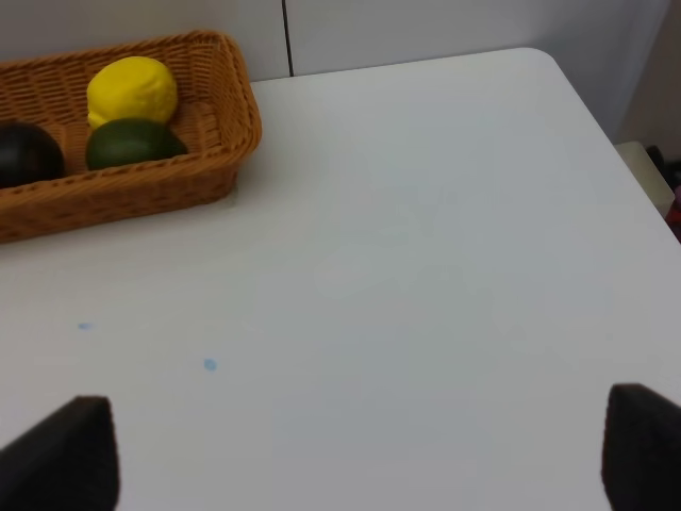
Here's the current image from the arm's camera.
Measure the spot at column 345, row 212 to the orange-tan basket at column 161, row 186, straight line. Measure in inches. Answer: 6
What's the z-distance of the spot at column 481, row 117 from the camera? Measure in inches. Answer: 23
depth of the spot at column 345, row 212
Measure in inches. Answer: 20
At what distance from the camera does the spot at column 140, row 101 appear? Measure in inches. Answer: 21
